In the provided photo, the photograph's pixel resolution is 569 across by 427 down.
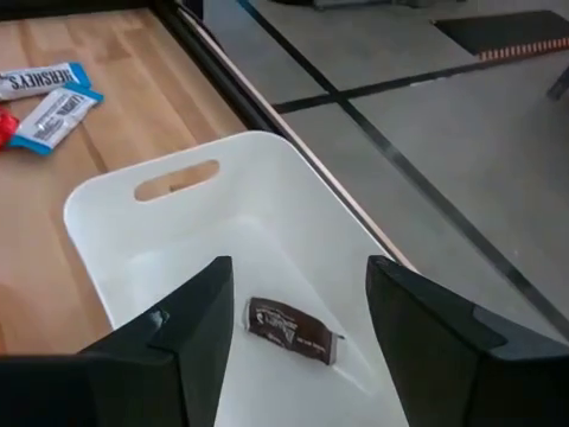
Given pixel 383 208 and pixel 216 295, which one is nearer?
pixel 216 295

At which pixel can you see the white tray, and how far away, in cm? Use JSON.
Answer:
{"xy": [192, 214], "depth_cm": 26.6}

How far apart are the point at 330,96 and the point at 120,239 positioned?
1859 millimetres

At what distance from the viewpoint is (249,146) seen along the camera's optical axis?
24.9 cm

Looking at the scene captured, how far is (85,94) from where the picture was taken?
1.136 ft

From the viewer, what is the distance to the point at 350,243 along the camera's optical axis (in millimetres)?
228

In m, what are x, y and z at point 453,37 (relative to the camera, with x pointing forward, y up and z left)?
(2.678, 1.224, -1.174)

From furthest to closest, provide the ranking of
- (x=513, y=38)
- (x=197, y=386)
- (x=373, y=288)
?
(x=513, y=38)
(x=373, y=288)
(x=197, y=386)

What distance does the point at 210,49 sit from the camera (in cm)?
42.2

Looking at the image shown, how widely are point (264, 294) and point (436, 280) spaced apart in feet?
4.194

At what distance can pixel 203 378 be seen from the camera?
71mm

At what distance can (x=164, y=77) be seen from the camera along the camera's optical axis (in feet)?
1.299

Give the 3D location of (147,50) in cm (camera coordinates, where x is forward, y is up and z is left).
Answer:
(42.0, 18.1, 15.2)

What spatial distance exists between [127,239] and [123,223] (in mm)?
16

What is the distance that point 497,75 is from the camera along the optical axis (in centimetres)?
247.3

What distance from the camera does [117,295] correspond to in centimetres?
24.4

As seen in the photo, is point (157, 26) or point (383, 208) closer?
point (157, 26)

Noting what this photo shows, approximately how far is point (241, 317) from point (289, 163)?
105mm
